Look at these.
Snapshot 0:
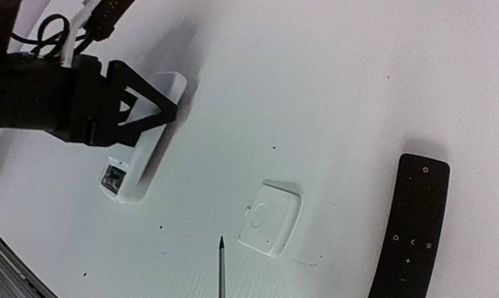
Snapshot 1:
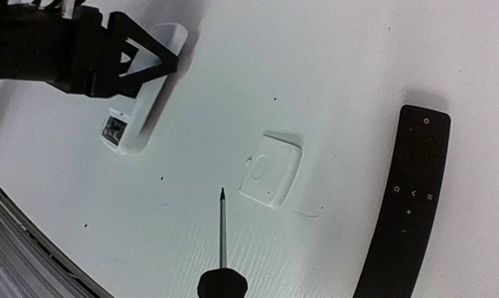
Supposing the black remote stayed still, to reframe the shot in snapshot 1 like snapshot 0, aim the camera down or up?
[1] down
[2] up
2
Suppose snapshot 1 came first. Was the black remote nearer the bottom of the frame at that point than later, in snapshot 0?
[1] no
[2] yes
1
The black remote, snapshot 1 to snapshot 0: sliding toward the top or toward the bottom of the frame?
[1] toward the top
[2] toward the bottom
2
